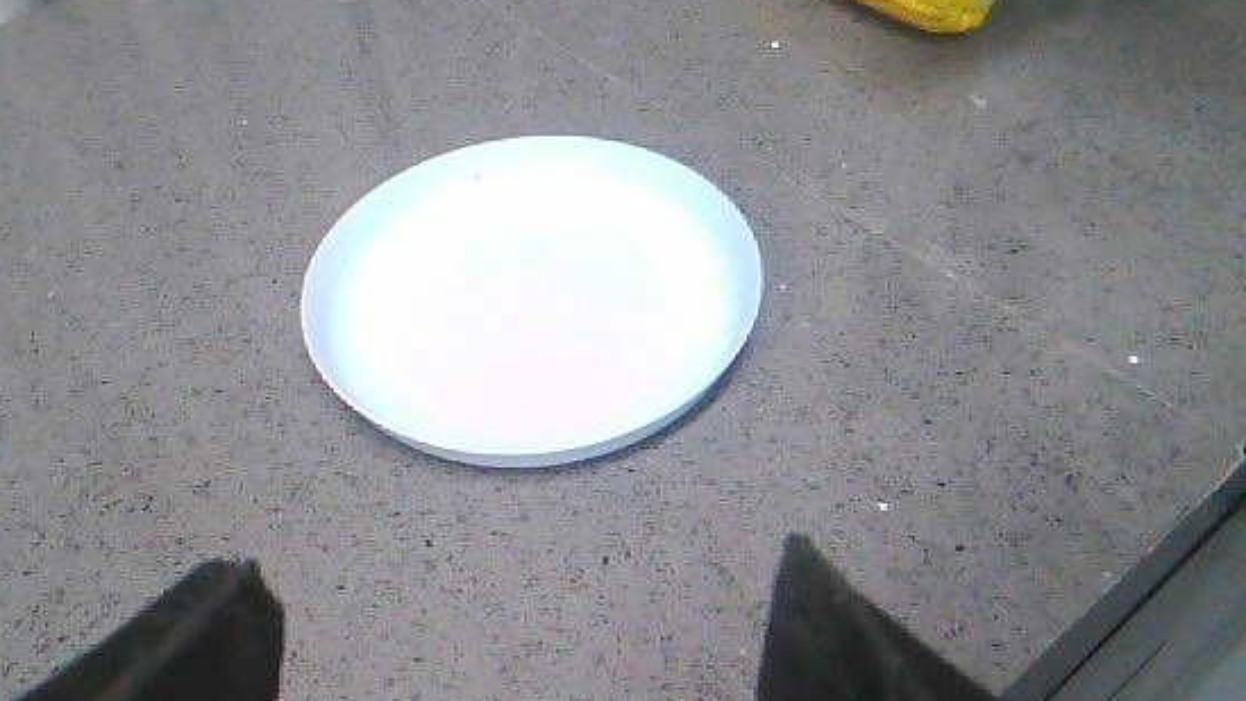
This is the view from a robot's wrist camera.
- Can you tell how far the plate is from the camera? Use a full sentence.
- Looking through the camera, the plate is about 457 millimetres away.
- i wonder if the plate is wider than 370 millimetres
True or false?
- false
